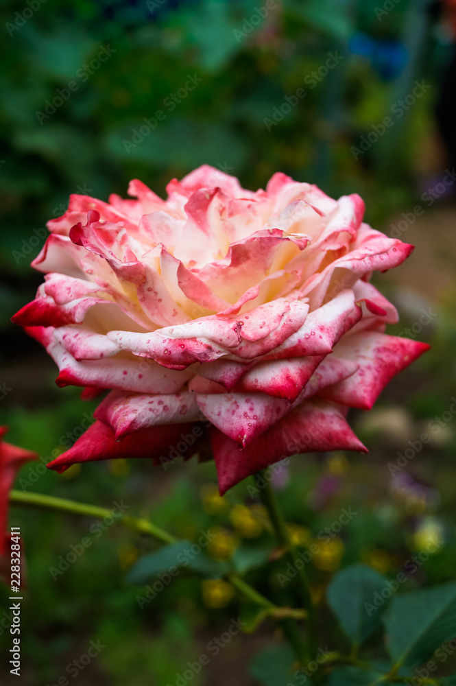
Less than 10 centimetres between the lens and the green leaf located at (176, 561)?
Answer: No.
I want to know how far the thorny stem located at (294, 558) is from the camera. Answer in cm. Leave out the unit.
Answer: 25.5
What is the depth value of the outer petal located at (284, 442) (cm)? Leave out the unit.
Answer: 22.5
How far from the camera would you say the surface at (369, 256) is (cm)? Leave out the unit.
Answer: 22.5
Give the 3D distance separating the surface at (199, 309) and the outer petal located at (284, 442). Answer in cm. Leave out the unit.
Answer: 4.1
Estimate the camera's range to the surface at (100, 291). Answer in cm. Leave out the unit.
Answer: 22.9
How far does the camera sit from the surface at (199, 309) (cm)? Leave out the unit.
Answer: 23.1
